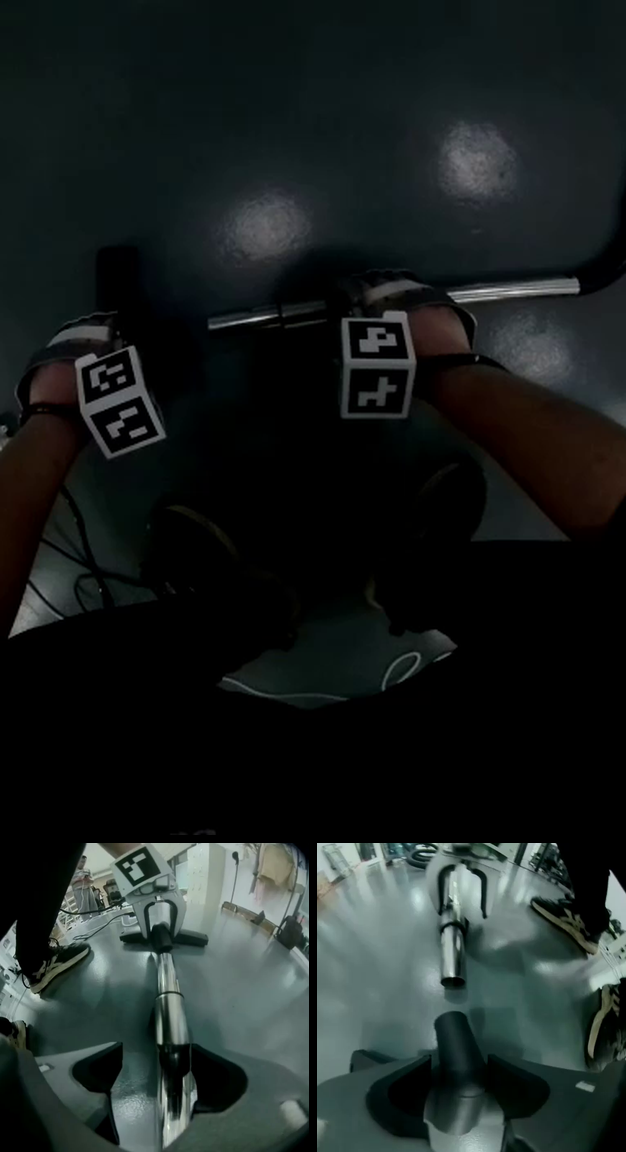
Comparing how far the spot at pixel (499, 1025) and the spot at pixel (539, 942) are from the camera, the farther is the spot at pixel (539, 942).
In this image, the depth of the chrome wand at (451, 952) is roughly 5 inches.
Going straight from the spot at pixel (499, 1025) to the chrome wand at (451, 952) covers 4 inches.
The straight-line distance between the spot at pixel (546, 1020) and the spot at pixel (556, 1015) is 1 inch.
In the real scene, the spot at pixel (408, 921) and the spot at pixel (539, 942) are separated by 11 inches, point to point.
From where the picture was taken, the spot at pixel (408, 921) is about 7 inches away.
From the camera, the spot at pixel (556, 1015) is more distant than the spot at pixel (527, 1053) by 1 inch.
